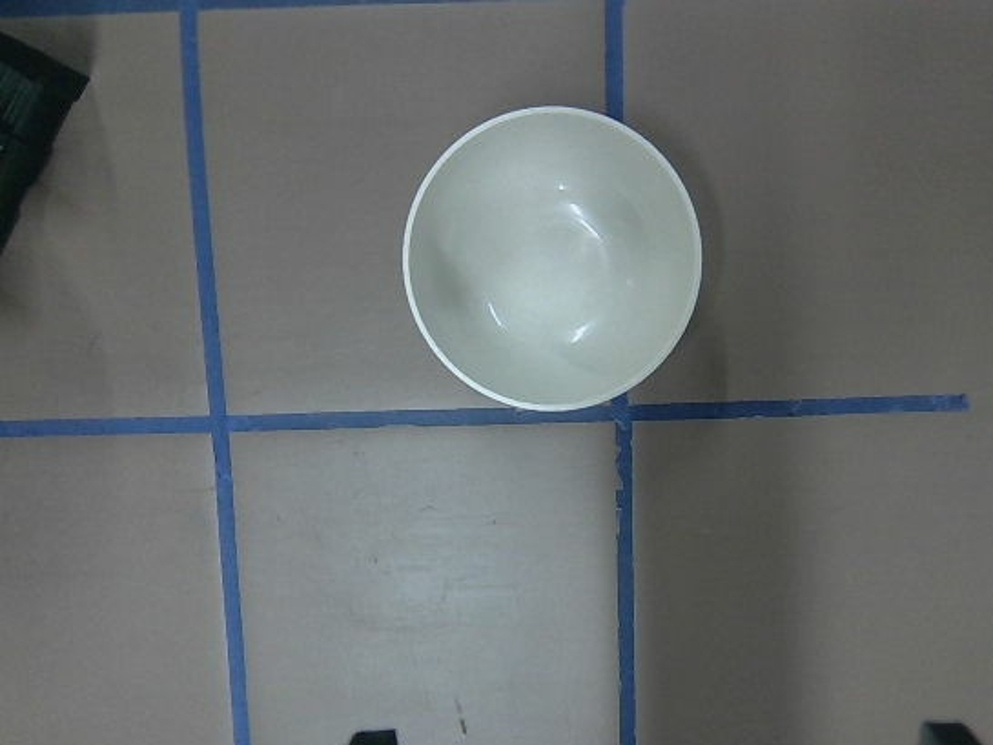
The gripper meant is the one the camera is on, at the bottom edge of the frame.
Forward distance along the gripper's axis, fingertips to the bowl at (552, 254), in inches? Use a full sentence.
For the fingertips to be even with the bowl, the arm must advance 13.7 in.
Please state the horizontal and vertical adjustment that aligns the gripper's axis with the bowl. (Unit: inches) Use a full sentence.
Depth aside, aligning with the bowl needs a move of 1.4 in left and 5.0 in up.
